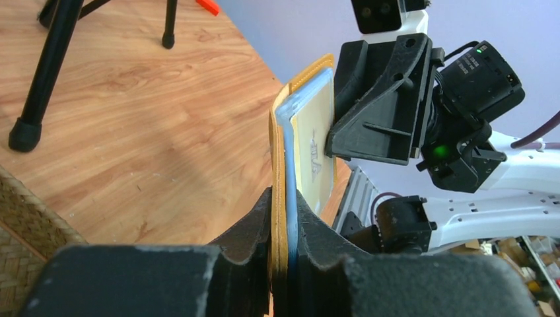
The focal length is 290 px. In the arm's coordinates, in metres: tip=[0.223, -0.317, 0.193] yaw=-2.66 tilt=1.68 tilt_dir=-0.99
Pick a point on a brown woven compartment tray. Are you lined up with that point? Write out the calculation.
Brown woven compartment tray: at (35, 231)
Going straight down, the gripper lands at: (141, 298)
Offset right in the picture ≈ -0.092 m
Offset up in the picture ≈ 0.012 m
Picture right, in the arm's axes = (cos(yaw), sin(yaw)) = (cos(-2.66), sin(-2.66)) = (-0.886, -0.463)
Picture up, in the arm's axes = (-sin(yaw), cos(yaw)) = (0.463, -0.886)
Move = offset right × picture right + offset up × picture up = -0.092 × (-0.886, -0.463) + 0.012 × (0.463, -0.886) = (0.087, 0.032) m
Goal = tip + move = (0.223, -0.317) + (0.087, 0.032) = (0.310, -0.285) m
Distance to move = √(0.087² + 0.032²) = 0.093 m
Lined up (within 0.02 m)? 0.093 ≥ 0.02, so no
